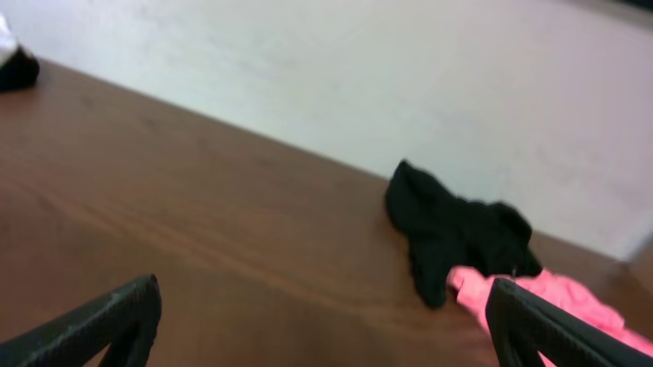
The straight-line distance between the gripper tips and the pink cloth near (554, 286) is 0.450 meters.
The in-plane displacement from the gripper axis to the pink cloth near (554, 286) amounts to 0.293 meters to the right and 0.225 meters down.
